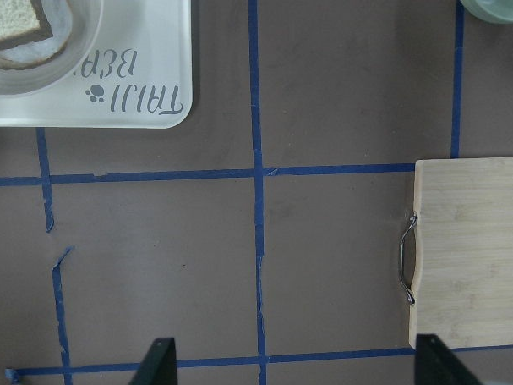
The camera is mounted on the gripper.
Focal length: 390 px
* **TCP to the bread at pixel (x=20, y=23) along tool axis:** 234 mm
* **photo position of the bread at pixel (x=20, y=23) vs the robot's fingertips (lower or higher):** Higher
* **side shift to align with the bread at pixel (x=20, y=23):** Left: 244 mm
